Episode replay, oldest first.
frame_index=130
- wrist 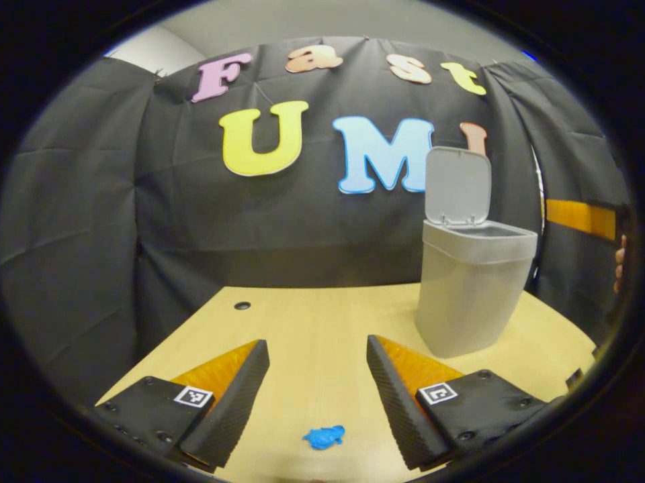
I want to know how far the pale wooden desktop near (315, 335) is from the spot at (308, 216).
30.3 cm
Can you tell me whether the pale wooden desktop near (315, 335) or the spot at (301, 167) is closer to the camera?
the pale wooden desktop near (315, 335)
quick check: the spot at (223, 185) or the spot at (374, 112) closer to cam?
the spot at (374, 112)
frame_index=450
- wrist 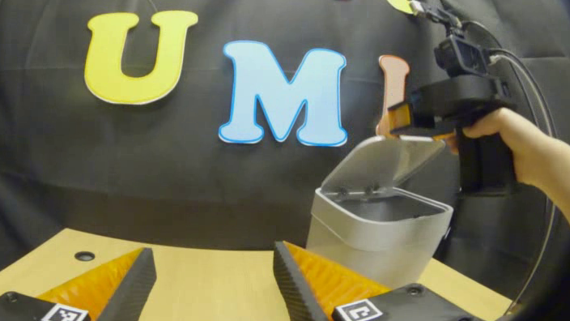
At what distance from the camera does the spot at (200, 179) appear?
54.2 cm
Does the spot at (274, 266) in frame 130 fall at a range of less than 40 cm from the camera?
no
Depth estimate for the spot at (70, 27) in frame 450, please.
39.5 cm
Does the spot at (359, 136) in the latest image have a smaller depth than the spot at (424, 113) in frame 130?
no
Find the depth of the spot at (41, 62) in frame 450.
37.9 cm
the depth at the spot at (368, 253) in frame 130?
53.1 cm
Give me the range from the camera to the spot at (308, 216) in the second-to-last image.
51.0 cm
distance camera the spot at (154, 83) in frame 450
46.8 cm
